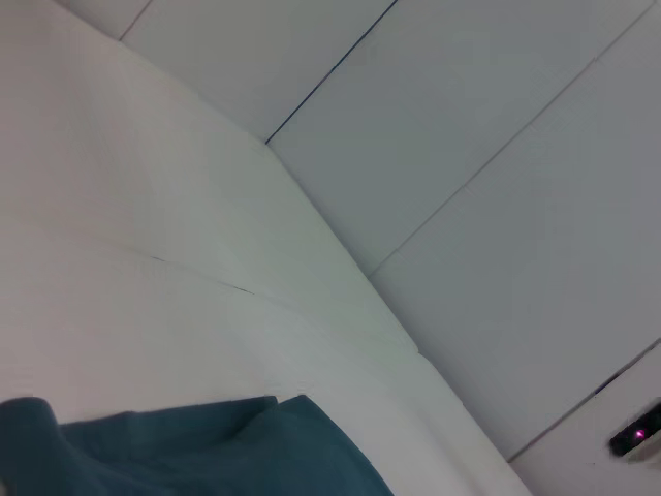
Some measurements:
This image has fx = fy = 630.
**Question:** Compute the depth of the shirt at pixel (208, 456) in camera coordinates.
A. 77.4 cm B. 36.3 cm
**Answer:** B

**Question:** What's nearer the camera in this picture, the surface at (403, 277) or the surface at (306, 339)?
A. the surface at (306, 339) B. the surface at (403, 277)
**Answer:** A

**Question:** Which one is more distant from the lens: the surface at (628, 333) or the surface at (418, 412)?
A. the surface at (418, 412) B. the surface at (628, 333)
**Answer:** B

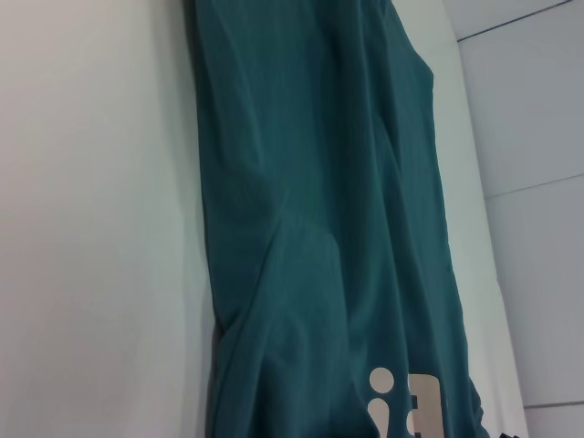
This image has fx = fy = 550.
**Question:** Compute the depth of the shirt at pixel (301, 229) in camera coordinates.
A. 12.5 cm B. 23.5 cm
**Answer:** B

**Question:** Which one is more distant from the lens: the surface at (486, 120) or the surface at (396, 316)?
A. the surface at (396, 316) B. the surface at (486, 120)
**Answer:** B

